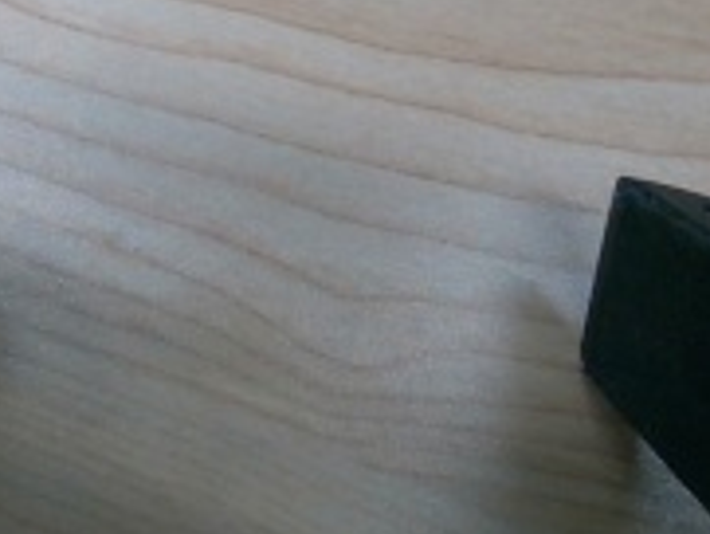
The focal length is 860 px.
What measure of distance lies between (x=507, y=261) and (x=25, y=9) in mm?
76

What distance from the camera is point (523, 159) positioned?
0.121m

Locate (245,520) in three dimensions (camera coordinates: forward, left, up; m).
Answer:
(0.096, 0.012, -0.028)

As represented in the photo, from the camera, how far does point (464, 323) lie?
0.360ft

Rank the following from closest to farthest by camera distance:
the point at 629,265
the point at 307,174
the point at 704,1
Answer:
the point at 629,265
the point at 307,174
the point at 704,1

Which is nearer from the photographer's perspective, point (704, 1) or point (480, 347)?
point (480, 347)

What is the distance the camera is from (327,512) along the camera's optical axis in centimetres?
9.8

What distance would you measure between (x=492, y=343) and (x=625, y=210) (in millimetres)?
26

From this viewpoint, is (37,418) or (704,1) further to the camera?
(704,1)

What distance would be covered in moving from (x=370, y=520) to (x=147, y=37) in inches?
2.79

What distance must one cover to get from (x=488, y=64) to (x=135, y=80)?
0.165 ft

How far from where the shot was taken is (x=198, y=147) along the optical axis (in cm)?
11.3

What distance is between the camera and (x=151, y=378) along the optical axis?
10.0 centimetres

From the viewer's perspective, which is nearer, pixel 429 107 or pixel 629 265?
pixel 629 265

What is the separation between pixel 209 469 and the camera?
9.7cm

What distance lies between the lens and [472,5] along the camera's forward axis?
0.130 m

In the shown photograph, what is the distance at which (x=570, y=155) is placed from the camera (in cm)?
12.2

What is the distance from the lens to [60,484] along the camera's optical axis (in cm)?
9.3

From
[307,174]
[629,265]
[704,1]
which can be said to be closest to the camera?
[629,265]

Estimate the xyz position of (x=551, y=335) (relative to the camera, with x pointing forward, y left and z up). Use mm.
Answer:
(111, -23, -8)

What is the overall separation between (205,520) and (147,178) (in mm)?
43

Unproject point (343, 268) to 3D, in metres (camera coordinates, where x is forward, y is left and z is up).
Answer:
(0.110, 0.002, 0.000)
